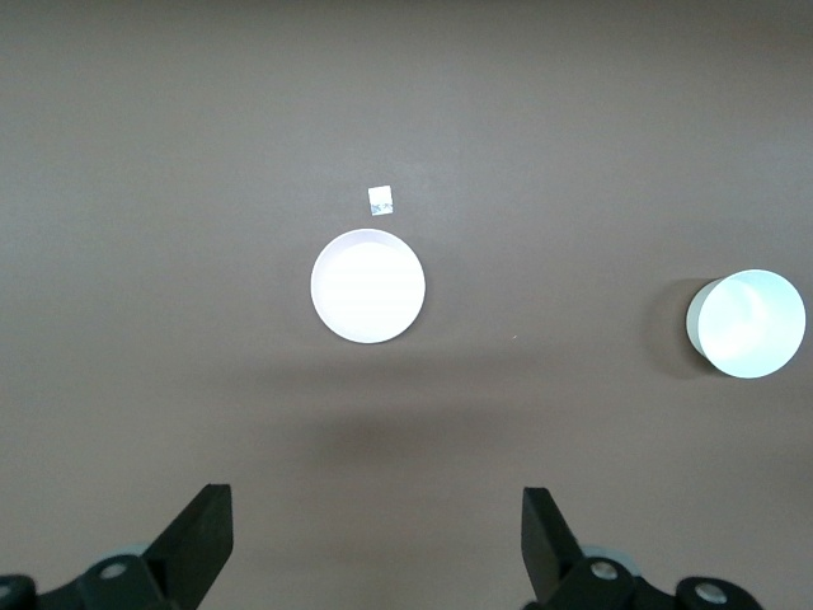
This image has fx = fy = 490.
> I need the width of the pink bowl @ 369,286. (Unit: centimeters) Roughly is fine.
That'd be about 13 cm.
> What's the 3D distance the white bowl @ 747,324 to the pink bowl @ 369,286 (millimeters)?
I get 436 mm.
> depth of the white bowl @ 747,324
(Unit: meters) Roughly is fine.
It's roughly 0.56 m from the lens.
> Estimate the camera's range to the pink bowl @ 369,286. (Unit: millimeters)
Roughly 555 mm.
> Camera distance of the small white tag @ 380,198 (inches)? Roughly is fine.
Depth: 21 in.
